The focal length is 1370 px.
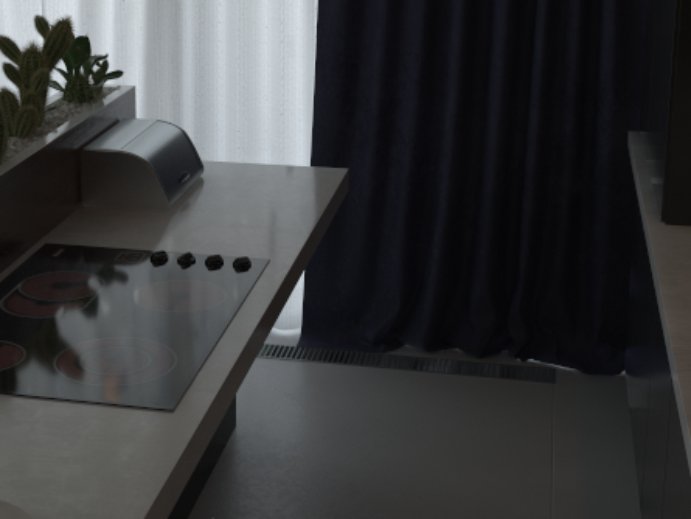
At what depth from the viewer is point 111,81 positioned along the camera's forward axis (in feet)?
14.6

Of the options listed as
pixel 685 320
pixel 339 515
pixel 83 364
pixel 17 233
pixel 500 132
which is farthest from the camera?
pixel 500 132

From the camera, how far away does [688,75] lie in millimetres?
3104

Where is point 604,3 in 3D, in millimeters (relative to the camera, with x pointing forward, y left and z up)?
(4053, -757, 750)

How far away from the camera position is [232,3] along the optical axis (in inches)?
167

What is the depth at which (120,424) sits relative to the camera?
7.05 ft

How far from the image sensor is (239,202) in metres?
3.32

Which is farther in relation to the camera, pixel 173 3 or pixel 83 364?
pixel 173 3

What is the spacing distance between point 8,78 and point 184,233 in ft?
1.79

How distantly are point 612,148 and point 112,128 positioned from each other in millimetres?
1567

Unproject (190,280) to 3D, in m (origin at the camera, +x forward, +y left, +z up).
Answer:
(2.77, 0.31, -0.04)

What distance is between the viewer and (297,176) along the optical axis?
11.7 ft

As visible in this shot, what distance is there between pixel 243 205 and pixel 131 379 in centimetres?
105

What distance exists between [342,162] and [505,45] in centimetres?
63

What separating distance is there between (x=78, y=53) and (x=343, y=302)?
1.43m

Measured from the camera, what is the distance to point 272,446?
3.80 m

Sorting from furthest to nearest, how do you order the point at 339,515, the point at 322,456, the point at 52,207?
the point at 322,456, the point at 339,515, the point at 52,207

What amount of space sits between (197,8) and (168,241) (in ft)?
4.80

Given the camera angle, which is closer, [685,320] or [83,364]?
[83,364]

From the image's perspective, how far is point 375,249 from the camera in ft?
14.5

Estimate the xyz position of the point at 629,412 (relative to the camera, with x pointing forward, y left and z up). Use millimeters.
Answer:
(4079, -804, -429)

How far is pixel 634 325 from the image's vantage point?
3.96 metres

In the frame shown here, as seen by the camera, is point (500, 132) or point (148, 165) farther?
point (500, 132)
